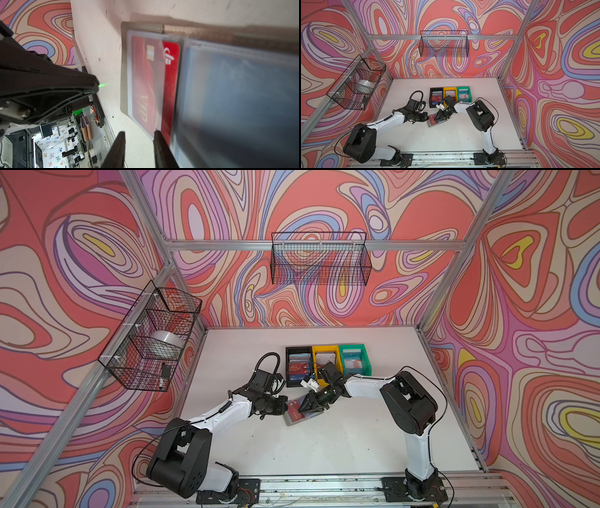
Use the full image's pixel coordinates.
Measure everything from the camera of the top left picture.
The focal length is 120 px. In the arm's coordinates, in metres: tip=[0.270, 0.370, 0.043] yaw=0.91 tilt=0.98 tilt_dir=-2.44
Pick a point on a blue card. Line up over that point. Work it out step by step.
Blue card: pixel (247, 90)
Where the gripper would land: (168, 122)
Error right in the picture ≈ 0.048 m
Error up in the picture ≈ 0.050 m
Picture right, in the arm's axes = (cos(yaw), sin(yaw)) = (cos(0.91), sin(0.91)) = (0.614, 0.790)
Picture up, in the arm's axes = (-sin(yaw), cos(yaw)) = (-0.790, 0.614)
Move = error right × picture right + error up × picture up = 0.048 × (0.614, 0.790) + 0.050 × (-0.790, 0.614) = (-0.010, 0.069) m
New position = tip + move = (0.270, 0.370) + (-0.010, 0.069) = (0.260, 0.439) m
Length of the move = √((-0.010)² + 0.069²) = 0.070 m
Lined up before the move (within 0.02 m)? 0.070 ≥ 0.02, so no
